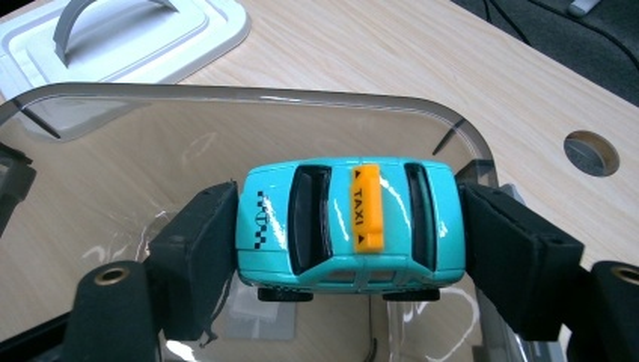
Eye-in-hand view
Prompt: How distant is the turquoise toy taxi car at x=350, y=219 from the spot at x=439, y=192? Report lengths in millimeters. Format: JSON
Response: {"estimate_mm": 25}

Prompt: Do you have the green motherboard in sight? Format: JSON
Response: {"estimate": false}

